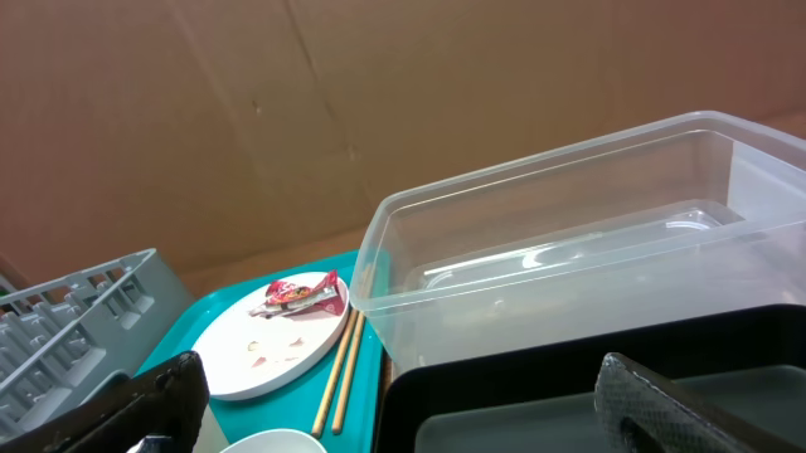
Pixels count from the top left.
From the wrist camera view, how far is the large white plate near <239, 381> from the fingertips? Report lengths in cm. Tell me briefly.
Straight-line range from the fingertips to the large white plate near <239, 381>: 36.8 centimeters.
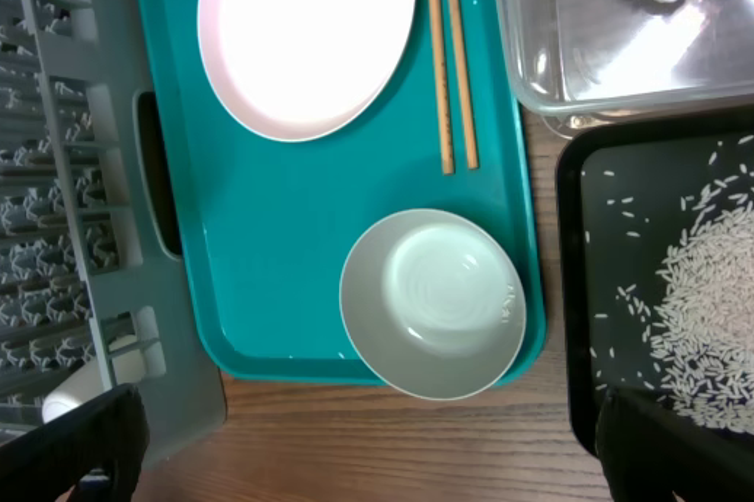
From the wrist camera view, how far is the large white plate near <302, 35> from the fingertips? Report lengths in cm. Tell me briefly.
Straight-line range from the fingertips to the large white plate near <302, 35>: 32.6 centimeters.
